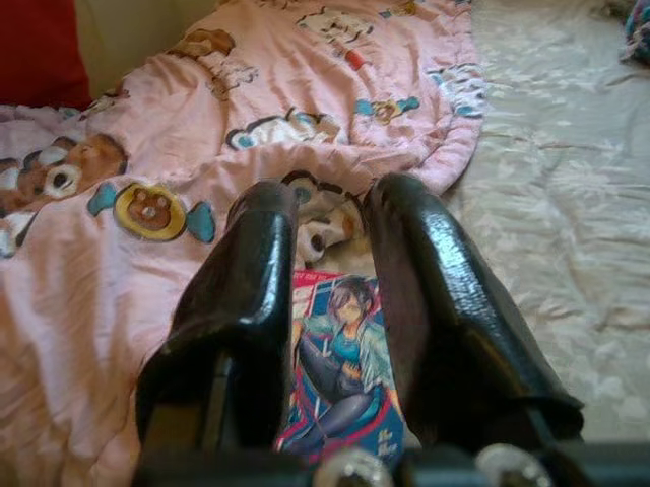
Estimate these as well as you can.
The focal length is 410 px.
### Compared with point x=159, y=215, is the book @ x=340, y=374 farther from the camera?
No.

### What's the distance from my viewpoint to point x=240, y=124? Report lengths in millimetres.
629 mm.

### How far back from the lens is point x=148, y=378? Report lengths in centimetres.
6.9 cm.

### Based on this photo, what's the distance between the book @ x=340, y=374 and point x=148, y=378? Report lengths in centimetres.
30.8 cm.

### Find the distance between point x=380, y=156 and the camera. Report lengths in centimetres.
47.9 cm.

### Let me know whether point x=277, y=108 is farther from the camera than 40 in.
No.

